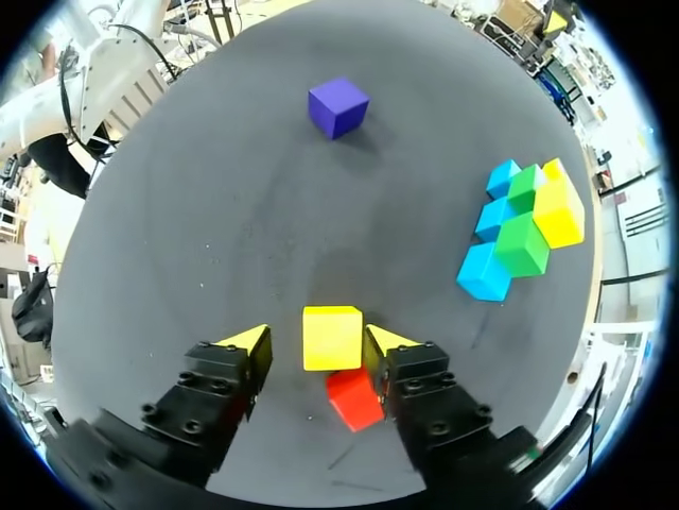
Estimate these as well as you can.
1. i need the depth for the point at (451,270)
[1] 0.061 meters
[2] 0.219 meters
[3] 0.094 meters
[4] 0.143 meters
[4]
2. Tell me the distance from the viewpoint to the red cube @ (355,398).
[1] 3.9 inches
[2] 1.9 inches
[1]
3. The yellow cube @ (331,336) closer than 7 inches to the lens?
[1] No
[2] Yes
[2]
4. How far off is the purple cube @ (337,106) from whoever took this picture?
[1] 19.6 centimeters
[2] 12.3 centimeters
[2]
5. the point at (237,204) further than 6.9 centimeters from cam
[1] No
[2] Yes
[2]
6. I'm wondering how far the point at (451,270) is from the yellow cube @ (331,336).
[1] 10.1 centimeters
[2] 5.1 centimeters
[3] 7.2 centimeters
[1]
